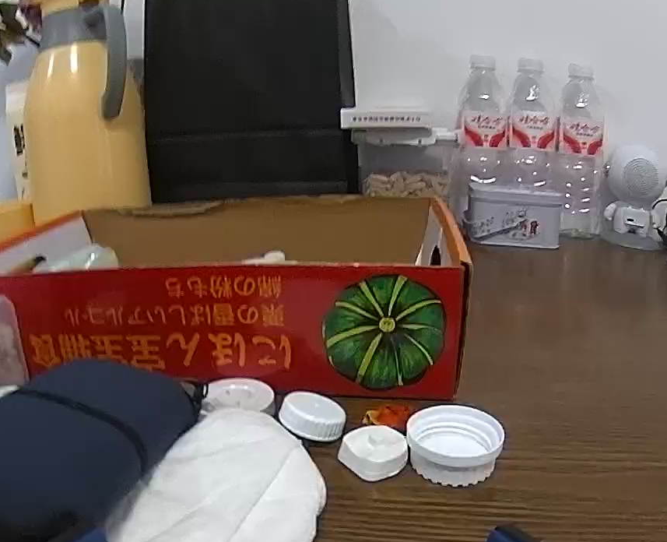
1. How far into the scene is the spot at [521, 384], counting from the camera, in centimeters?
30.4 cm.
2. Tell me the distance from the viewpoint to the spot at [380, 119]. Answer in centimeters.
The depth is 60.6 cm.
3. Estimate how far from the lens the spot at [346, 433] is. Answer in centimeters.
Estimated at 25.6 cm.
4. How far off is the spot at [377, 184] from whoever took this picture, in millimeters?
Maybe 654 mm.
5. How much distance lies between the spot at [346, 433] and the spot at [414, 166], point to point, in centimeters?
I get 44.4 cm.
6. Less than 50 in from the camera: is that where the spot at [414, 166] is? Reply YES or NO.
YES
